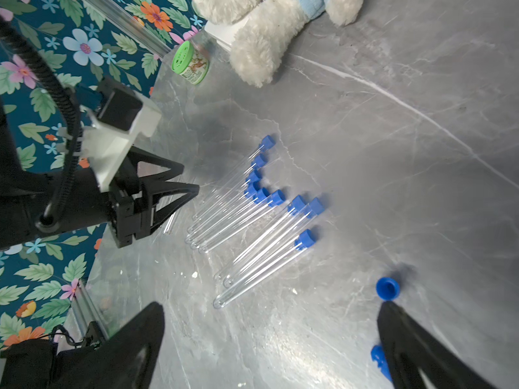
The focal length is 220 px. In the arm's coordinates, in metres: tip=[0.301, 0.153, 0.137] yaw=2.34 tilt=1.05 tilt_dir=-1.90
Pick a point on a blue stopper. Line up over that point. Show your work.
Blue stopper: at (388, 287)
Spot straight below the gripper: (358, 305)
Offset right in the image ≈ 0.027 m
Offset up in the image ≈ 0.013 m
Image right, in the arm's axes = (cos(yaw), sin(yaw)) = (cos(2.34), sin(2.34)) = (-0.696, 0.718)
Image up, in the arm's axes = (-sin(yaw), cos(yaw)) = (-0.718, -0.696)
Move = offset right × image right + offset up × image up = 0.027 × (-0.696, 0.718) + 0.013 × (-0.718, -0.696) = (-0.028, 0.010) m
Goal = tip + move = (0.301, 0.153) + (-0.028, 0.010) = (0.273, 0.163) m
Distance to move = √((-0.028)² + 0.010²) = 0.030 m
Lined up before moving (within 0.02 m)? 0.030 ≥ 0.02, so no
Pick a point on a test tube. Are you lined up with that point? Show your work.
Test tube: at (295, 249)
Spot straight below the gripper: (358, 305)
Offset right in the image ≈ -0.057 m
Offset up in the image ≈ 0.049 m
Image right, in the arm's axes = (cos(yaw), sin(yaw)) = (cos(2.34), sin(2.34)) = (-0.696, 0.718)
Image up, in the arm's axes = (-sin(yaw), cos(yaw)) = (-0.718, -0.696)
Move = offset right × image right + offset up × image up = -0.057 × (-0.696, 0.718) + 0.049 × (-0.718, -0.696) = (0.004, -0.075) m
Goal = tip + move = (0.301, 0.153) + (0.004, -0.075) = (0.305, 0.078) m
Distance to move = √(0.004² + (-0.075)²) = 0.075 m
Lined up (within 0.02 m)? 0.075 ≥ 0.02, so no
